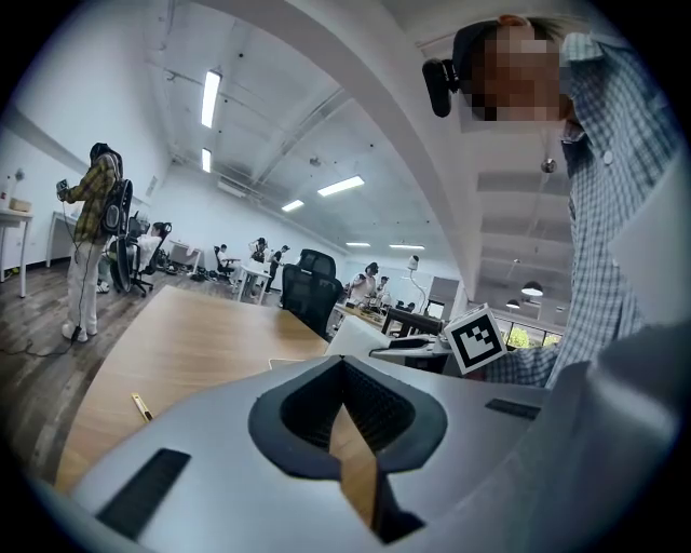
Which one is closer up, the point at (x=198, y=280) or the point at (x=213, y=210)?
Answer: The point at (x=198, y=280).
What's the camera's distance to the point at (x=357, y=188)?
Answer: 3.86 m.
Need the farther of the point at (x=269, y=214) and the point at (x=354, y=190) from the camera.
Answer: The point at (x=269, y=214).
